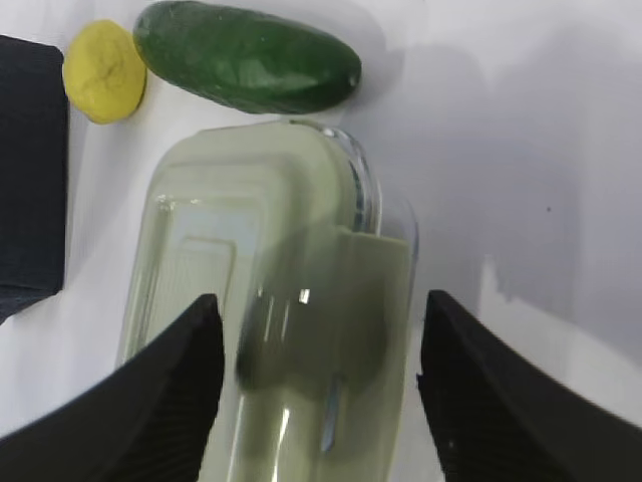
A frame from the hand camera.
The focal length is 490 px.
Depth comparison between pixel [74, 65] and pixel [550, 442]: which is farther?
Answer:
pixel [74, 65]
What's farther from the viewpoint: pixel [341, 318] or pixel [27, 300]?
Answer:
pixel [27, 300]
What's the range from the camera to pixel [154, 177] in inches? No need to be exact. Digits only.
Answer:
7
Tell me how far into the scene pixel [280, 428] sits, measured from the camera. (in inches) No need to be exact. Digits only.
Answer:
5
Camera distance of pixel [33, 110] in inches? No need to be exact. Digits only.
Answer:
16
